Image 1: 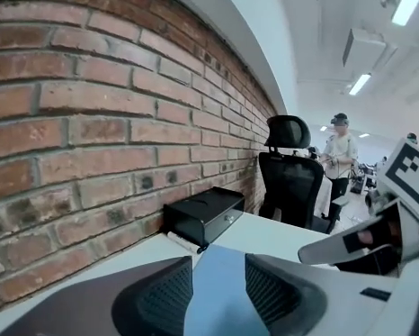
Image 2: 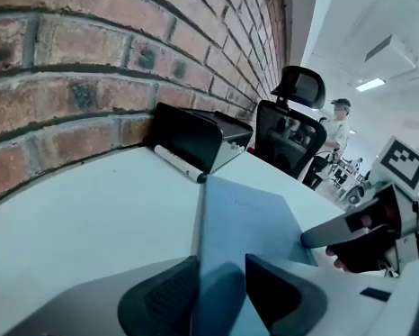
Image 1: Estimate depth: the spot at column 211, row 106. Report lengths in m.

0.491

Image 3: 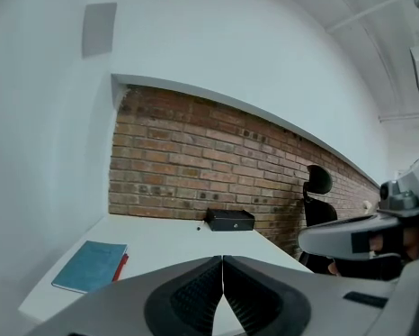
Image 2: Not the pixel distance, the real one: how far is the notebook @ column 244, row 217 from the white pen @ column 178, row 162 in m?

0.138

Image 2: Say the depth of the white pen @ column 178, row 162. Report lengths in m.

0.222

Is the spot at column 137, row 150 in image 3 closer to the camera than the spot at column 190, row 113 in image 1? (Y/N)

N.

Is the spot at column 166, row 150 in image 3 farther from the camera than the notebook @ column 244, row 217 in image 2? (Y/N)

Y.

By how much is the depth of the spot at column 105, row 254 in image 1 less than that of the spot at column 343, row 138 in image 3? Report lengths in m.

0.743

